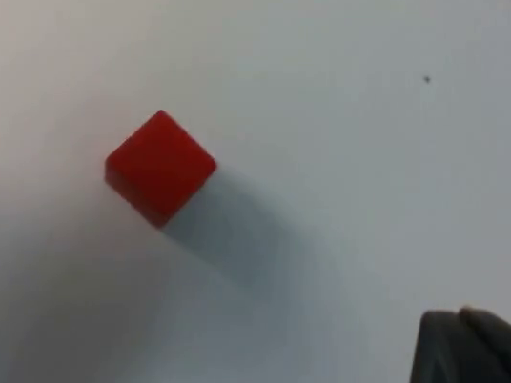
Please work out how wide the smooth red cube is.
5.9 cm

please estimate depth for the smooth red cube
33.9 cm

